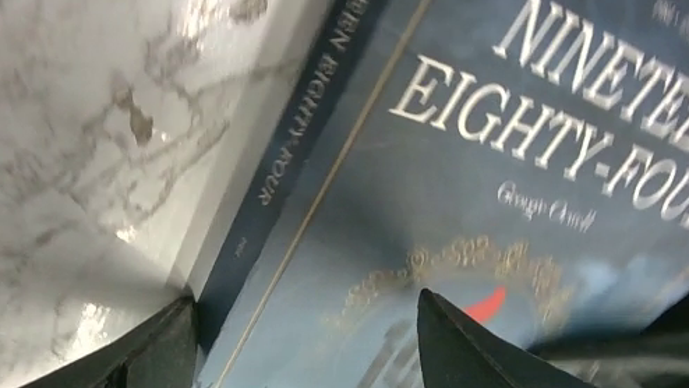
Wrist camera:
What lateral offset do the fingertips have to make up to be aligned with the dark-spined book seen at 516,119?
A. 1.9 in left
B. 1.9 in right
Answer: B.
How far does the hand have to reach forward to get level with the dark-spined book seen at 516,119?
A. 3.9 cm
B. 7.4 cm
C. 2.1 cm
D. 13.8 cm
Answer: C.
